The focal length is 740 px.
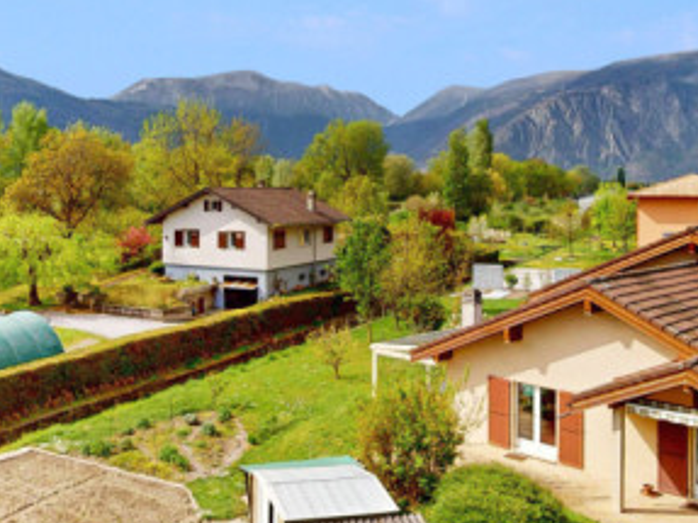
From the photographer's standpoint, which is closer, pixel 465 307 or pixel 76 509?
pixel 76 509

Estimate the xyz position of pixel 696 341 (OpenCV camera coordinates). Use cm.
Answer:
(638, 142, 1523)

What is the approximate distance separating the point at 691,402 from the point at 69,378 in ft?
65.1

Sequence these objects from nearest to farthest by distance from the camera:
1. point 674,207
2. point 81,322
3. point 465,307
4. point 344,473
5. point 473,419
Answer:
1. point 344,473
2. point 473,419
3. point 465,307
4. point 81,322
5. point 674,207

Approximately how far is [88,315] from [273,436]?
20954 mm

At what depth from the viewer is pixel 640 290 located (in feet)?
54.6

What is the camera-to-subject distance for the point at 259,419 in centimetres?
2330

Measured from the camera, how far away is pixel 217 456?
20475 millimetres

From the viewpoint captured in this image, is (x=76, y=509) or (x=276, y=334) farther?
(x=276, y=334)

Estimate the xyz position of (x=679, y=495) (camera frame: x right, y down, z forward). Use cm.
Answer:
(636, 451, 1628)

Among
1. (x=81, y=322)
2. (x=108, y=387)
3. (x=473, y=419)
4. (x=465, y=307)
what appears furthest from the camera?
(x=81, y=322)

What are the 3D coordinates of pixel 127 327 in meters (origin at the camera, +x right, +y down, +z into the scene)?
(-10.94, 3.17, 35.61)

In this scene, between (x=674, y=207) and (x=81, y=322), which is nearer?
(x=81, y=322)

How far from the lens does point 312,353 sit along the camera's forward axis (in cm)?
3305

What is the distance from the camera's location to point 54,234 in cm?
3886

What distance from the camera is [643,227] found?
54737mm

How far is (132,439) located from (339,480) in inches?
383

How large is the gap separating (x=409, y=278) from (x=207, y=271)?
17.8 metres

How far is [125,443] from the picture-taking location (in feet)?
68.1

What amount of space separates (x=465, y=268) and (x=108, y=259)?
68.9 feet

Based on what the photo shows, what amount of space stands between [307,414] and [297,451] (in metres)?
3.91

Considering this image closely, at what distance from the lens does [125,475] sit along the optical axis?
60.3 feet

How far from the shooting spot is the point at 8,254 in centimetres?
3689
